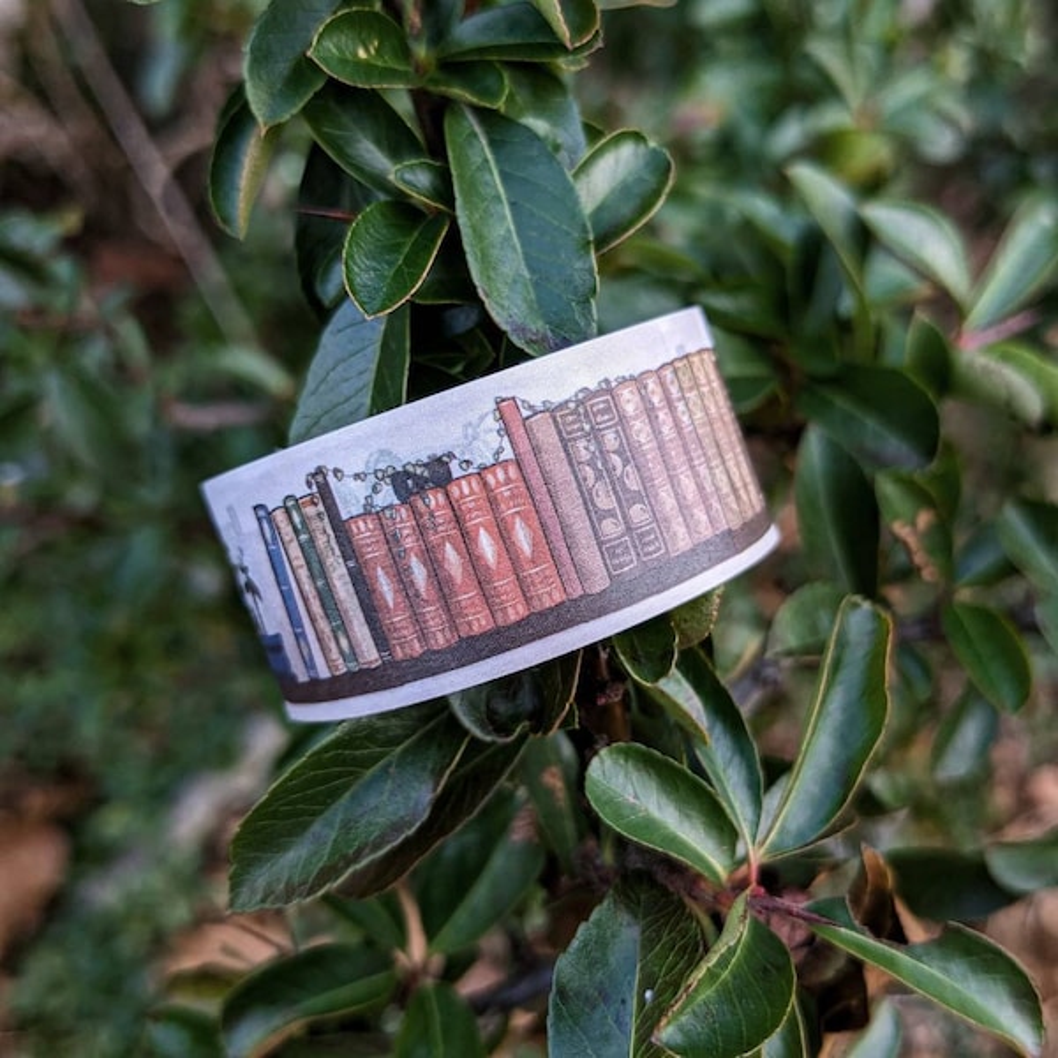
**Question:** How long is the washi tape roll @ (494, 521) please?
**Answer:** 1.6 inches

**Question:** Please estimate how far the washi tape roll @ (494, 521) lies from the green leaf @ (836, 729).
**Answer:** 1.3 inches

